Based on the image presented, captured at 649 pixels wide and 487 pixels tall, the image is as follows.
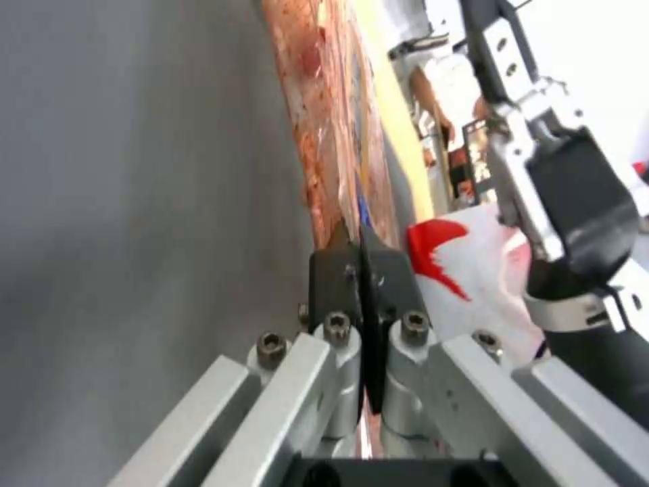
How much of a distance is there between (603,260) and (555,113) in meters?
0.055

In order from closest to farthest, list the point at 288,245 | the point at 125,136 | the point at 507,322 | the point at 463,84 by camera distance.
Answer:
the point at 125,136, the point at 288,245, the point at 507,322, the point at 463,84

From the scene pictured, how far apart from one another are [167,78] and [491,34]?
0.513ft

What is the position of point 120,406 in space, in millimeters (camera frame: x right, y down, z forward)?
(-64, 38, 103)

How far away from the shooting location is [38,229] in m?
0.094

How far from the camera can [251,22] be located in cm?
22.2

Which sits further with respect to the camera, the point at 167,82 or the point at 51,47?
the point at 167,82

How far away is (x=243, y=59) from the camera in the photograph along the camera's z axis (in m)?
0.204

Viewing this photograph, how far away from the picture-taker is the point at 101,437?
9.7 cm

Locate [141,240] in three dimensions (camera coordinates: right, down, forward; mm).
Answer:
(-67, -1, 121)

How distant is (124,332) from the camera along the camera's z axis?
109mm

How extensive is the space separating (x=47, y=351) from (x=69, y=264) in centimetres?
2.0

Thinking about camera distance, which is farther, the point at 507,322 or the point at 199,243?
the point at 507,322

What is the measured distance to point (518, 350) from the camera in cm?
36.0

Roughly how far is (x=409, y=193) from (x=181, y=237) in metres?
0.503

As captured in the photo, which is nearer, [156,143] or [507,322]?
[156,143]

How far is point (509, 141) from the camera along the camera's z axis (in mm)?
162

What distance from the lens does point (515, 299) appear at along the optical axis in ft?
1.247

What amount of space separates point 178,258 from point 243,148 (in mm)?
70

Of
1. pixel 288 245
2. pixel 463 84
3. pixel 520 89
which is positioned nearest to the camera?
pixel 520 89

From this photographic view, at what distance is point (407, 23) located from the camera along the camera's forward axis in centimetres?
288.7

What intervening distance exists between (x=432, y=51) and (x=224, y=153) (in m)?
2.013

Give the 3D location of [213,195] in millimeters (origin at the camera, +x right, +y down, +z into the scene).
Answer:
(-52, -18, 158)
